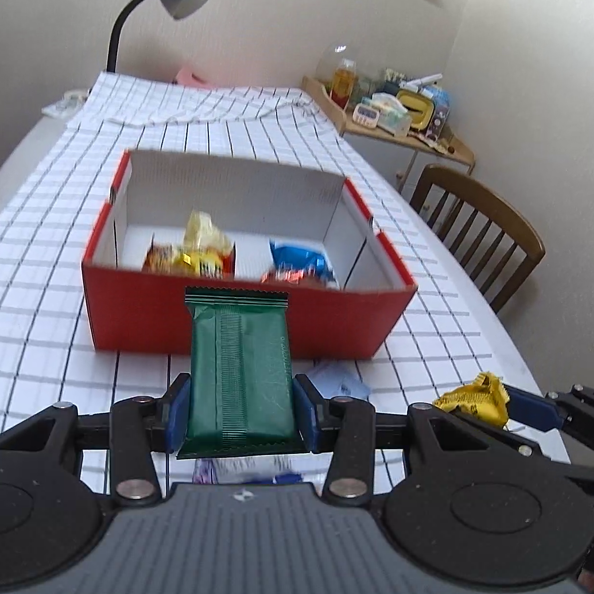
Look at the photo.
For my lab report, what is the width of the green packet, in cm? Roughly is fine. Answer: Around 4 cm
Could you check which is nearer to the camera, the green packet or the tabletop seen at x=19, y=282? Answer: The green packet
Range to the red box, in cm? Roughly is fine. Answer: Around 30 cm
